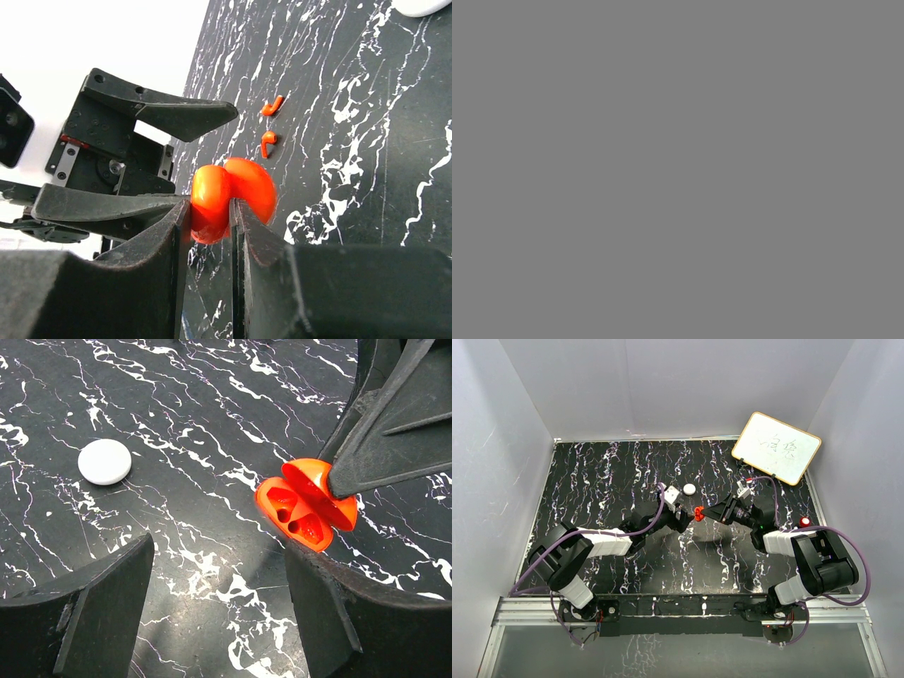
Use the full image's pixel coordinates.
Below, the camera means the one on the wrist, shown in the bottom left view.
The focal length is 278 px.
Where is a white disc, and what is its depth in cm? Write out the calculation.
Location: (105, 461)
Edge pixels: (78, 462), (132, 462)
Span in the image = 132 - 78 = 54 px
Real span ≈ 5.0 cm
Depth = focal length · real span / span in the image = 278 · 5.0 / 54 = 25.7 cm
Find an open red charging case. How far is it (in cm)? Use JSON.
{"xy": [305, 505], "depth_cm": 14.7}
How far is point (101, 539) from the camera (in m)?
0.248
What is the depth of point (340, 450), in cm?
13.0
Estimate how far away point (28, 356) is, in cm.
34.6
